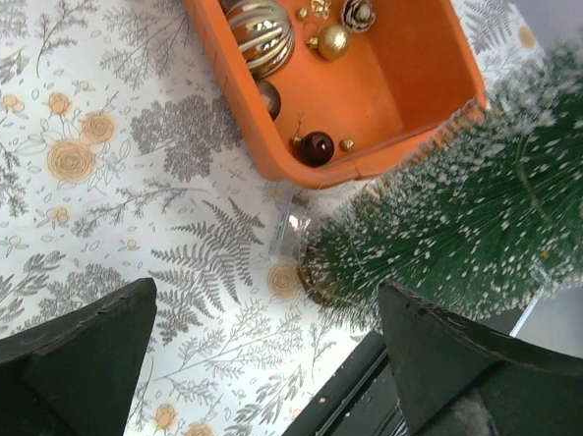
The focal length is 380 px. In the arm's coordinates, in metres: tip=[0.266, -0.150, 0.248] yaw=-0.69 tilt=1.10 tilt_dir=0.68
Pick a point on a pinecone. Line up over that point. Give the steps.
Pinecone: pixel (352, 15)
Where the gripper would land: (175, 303)
Error right in the picture ≈ 0.183 m
Error up in the picture ≈ 0.347 m
Picture right, in the arm's axes = (cos(yaw), sin(yaw)) = (cos(-0.69), sin(-0.69)) = (0.771, -0.637)
Picture up, in the arm's axes = (-sin(yaw), cos(yaw)) = (0.637, 0.771)
Move = error right × picture right + error up × picture up = 0.183 × (0.771, -0.637) + 0.347 × (0.637, 0.771) = (0.362, 0.151) m
Goal = tip + move = (0.266, -0.150) + (0.362, 0.151) = (0.628, 0.001) m
Distance to move = √(0.362² + 0.151²) = 0.392 m
Lined up before moving (within 0.02 m)? 0.392 ≥ 0.02, so no
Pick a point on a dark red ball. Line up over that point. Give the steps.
Dark red ball: pixel (315, 146)
Where the gripper would land: (175, 303)
Error right in the picture ≈ 0.131 m
Error up in the picture ≈ 0.166 m
Picture right, in the arm's axes = (cos(yaw), sin(yaw)) = (cos(-0.69), sin(-0.69)) = (0.771, -0.637)
Picture up, in the arm's axes = (-sin(yaw), cos(yaw)) = (0.637, 0.771)
Move = error right × picture right + error up × picture up = 0.131 × (0.771, -0.637) + 0.166 × (0.637, 0.771) = (0.207, 0.045) m
Goal = tip + move = (0.266, -0.150) + (0.207, 0.045) = (0.473, -0.105) m
Distance to move = √(0.207² + 0.045²) = 0.212 m
Lined up before moving (within 0.02 m)? 0.212 ≥ 0.02, so no
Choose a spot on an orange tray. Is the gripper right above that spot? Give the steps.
Orange tray: pixel (407, 73)
Where the gripper would land: (175, 303)
Error right in the picture ≈ 0.256 m
Error up in the picture ≈ 0.282 m
Picture right, in the arm's axes = (cos(yaw), sin(yaw)) = (cos(-0.69), sin(-0.69)) = (0.771, -0.637)
Picture up, in the arm's axes = (-sin(yaw), cos(yaw)) = (0.637, 0.771)
Move = error right × picture right + error up × picture up = 0.256 × (0.771, -0.637) + 0.282 × (0.637, 0.771) = (0.377, 0.054) m
Goal = tip + move = (0.266, -0.150) + (0.377, 0.054) = (0.643, -0.096) m
Distance to move = √(0.377² + 0.054²) = 0.381 m
Lined up (within 0.02 m)? 0.381 ≥ 0.02, so no
